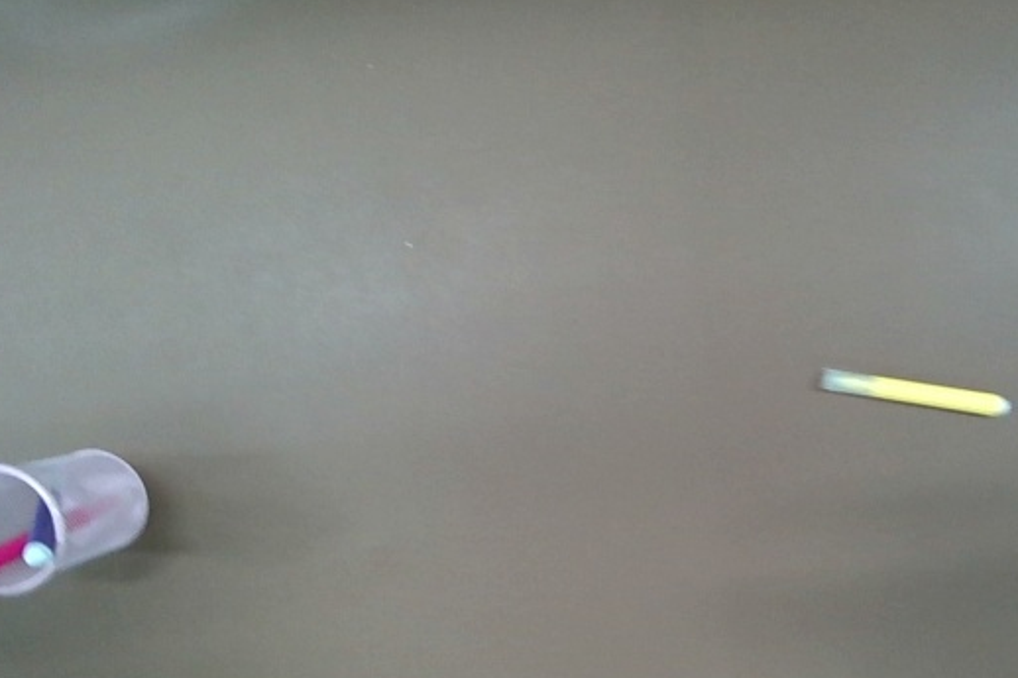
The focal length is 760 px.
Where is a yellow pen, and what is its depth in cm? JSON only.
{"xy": [916, 395], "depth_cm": 56.1}
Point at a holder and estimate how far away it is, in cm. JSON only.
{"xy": [97, 498], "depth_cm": 54.9}
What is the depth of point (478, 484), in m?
0.589
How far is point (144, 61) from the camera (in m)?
0.567
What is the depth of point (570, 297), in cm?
56.9
